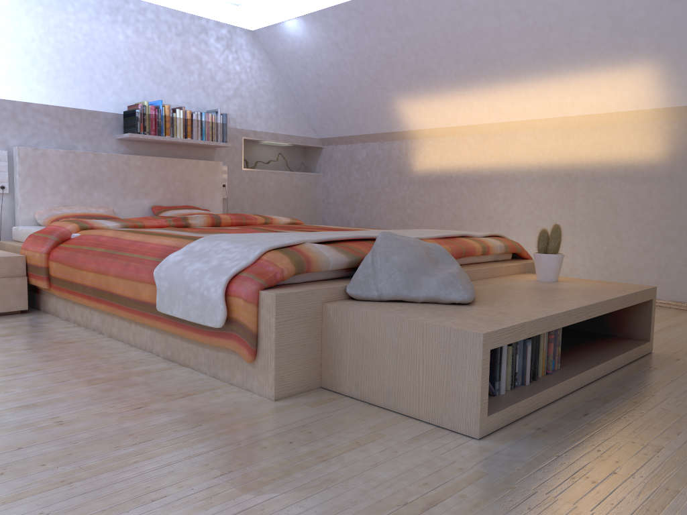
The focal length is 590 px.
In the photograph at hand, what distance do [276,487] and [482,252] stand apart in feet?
6.27

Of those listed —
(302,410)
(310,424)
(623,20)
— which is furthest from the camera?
(623,20)

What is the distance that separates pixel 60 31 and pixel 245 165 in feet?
6.70

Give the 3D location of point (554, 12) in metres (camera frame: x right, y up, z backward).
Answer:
(1.34, 1.56, -3.78)

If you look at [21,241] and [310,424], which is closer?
[310,424]

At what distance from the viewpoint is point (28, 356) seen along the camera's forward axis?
2454 millimetres

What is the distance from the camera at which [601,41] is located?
3751 mm

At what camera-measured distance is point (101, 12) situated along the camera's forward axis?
4446 mm

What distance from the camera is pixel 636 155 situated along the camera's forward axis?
4.05 meters

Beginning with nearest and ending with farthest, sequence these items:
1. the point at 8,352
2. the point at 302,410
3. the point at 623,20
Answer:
the point at 302,410 < the point at 8,352 < the point at 623,20

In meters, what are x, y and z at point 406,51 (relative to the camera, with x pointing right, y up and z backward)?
(0.50, 1.61, -4.65)

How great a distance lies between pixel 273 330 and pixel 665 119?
129 inches

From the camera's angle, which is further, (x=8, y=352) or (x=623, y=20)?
(x=623, y=20)

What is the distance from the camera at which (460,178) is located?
5036 mm

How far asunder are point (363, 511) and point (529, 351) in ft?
3.14

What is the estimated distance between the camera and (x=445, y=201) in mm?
5157

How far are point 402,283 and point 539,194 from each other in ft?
9.20

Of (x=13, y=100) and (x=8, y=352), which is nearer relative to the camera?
(x=8, y=352)

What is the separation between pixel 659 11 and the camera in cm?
343

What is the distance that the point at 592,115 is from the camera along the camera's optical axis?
418 cm

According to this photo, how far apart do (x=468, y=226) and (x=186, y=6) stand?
9.77 ft

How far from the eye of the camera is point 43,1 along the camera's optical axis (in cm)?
415

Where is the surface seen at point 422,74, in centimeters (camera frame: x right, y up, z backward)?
(63, 146, -474)
